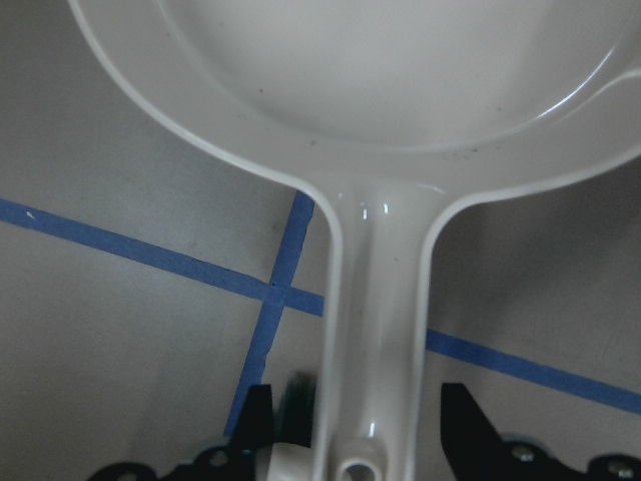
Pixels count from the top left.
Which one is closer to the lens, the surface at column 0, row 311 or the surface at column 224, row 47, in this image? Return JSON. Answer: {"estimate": "surface at column 224, row 47"}
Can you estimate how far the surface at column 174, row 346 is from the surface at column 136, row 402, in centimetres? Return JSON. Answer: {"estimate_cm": 3.7}
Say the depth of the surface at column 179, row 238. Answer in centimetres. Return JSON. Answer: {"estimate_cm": 20.9}
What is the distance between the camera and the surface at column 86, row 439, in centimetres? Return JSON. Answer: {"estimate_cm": 23.4}
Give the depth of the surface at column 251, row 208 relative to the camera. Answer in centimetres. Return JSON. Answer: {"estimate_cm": 20.5}
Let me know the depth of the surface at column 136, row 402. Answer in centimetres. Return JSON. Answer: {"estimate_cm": 22.8}
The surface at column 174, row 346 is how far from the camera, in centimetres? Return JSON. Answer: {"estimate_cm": 22.0}
